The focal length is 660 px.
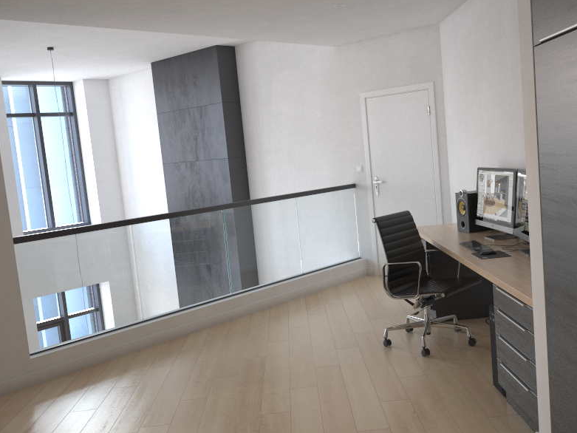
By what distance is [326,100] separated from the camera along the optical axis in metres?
7.86

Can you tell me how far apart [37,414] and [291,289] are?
3083mm

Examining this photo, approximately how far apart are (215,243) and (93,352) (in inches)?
61.0

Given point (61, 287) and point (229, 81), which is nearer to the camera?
point (61, 287)

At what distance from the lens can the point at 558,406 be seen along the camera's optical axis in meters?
2.85

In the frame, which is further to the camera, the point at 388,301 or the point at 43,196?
the point at 43,196

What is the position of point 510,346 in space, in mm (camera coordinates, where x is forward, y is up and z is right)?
(3405, -689, 1171)

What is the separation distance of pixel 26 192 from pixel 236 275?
223 inches

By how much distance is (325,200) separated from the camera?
7.38 m

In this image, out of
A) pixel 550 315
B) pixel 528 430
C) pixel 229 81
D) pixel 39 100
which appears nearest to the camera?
pixel 550 315

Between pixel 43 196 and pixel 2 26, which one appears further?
pixel 43 196

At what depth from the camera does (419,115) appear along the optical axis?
22.9 feet

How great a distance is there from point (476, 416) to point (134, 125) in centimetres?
843

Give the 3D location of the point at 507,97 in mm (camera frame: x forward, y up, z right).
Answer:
(4858, 889, 1639)

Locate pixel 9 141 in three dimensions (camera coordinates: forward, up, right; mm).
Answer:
(10008, 1118, -4167)

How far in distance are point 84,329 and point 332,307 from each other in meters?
2.31

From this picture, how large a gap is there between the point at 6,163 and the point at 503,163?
7669 mm

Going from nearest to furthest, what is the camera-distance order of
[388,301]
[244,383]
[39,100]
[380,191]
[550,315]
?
[550,315]
[244,383]
[388,301]
[380,191]
[39,100]

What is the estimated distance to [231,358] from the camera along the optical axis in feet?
16.6

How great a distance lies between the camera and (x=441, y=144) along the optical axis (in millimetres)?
6835

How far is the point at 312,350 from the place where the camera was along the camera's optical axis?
5067mm

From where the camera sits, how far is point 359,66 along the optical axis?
24.4ft

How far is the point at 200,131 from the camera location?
29.9ft
